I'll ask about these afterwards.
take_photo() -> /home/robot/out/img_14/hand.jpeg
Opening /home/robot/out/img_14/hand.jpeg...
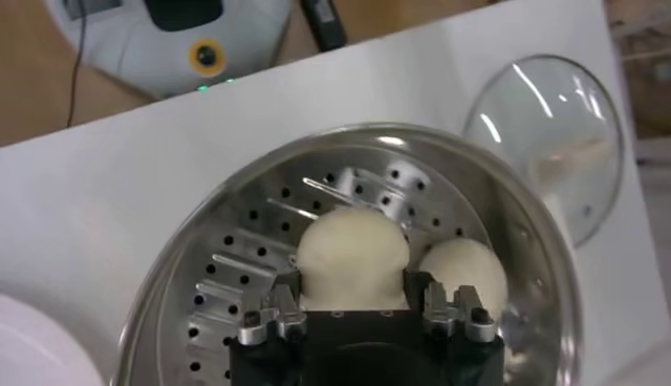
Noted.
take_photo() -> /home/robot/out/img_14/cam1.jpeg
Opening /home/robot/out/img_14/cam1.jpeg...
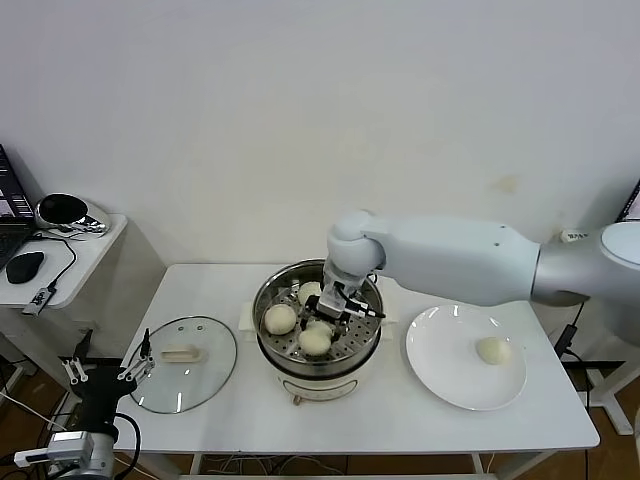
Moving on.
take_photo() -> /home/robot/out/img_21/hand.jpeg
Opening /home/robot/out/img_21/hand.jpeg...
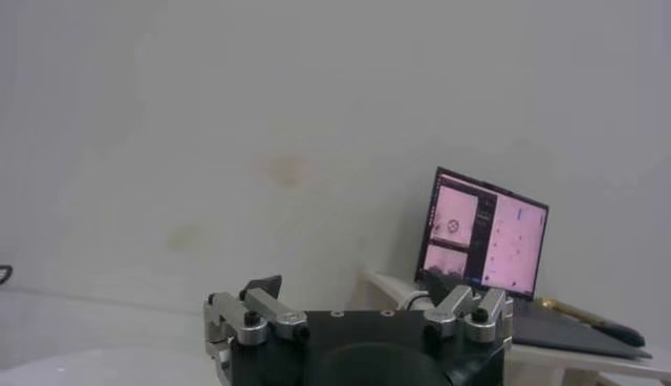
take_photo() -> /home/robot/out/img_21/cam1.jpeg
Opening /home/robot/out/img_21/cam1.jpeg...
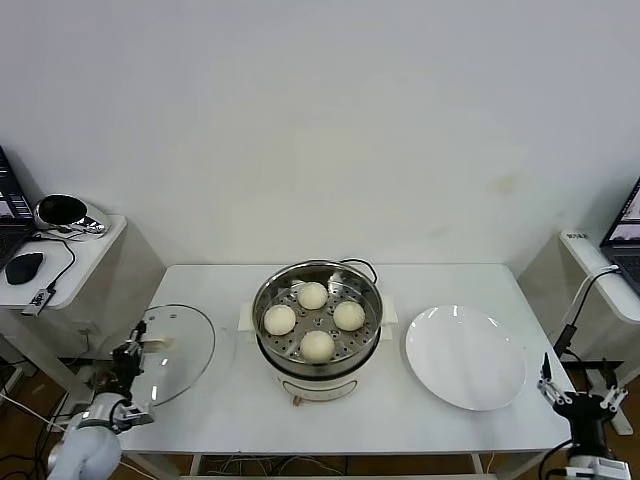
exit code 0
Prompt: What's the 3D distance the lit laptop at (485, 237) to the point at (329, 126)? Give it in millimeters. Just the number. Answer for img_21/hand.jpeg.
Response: 419

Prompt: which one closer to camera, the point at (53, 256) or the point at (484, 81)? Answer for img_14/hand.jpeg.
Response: point at (53, 256)

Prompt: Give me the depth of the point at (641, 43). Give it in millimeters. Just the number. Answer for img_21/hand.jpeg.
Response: 967

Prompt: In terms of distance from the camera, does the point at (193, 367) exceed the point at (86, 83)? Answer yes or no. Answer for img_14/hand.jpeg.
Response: No.

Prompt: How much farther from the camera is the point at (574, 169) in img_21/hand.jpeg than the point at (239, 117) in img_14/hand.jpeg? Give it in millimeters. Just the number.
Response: 555

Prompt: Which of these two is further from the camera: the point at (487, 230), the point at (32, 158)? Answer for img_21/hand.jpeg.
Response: point at (487, 230)

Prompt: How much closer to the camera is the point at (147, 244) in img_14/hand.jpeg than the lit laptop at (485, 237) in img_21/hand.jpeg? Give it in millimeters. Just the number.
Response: 409

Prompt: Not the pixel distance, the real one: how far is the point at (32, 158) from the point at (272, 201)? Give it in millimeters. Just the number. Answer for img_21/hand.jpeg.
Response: 402

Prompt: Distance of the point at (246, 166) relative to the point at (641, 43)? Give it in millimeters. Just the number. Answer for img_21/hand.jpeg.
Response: 1127

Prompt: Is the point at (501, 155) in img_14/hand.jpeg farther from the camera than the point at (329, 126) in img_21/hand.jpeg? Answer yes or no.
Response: No.

